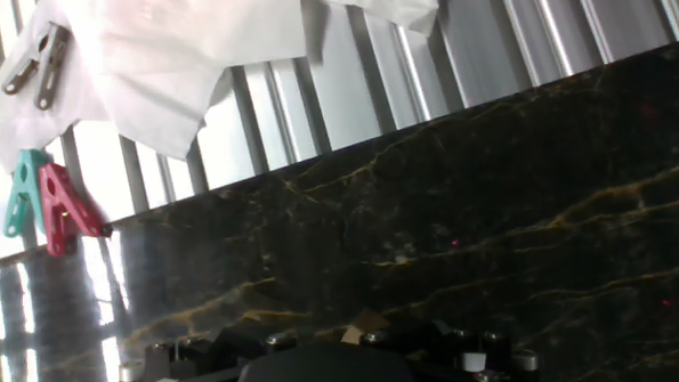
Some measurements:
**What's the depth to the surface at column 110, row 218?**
32.1 cm or so.

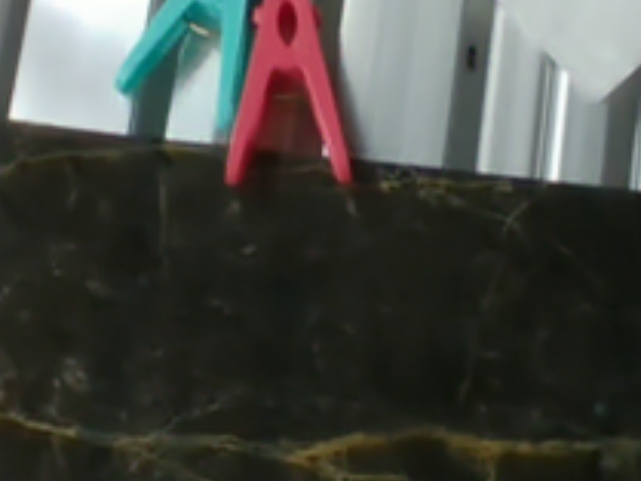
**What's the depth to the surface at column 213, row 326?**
33.9 cm or so.

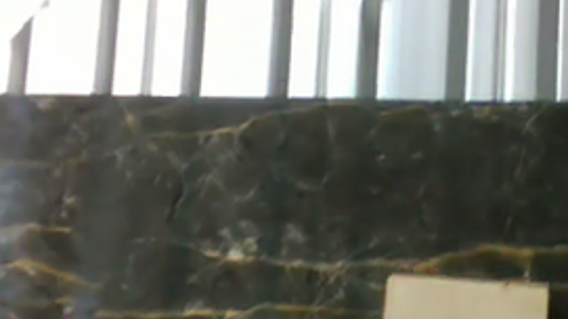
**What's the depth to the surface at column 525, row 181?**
40.5 cm or so.

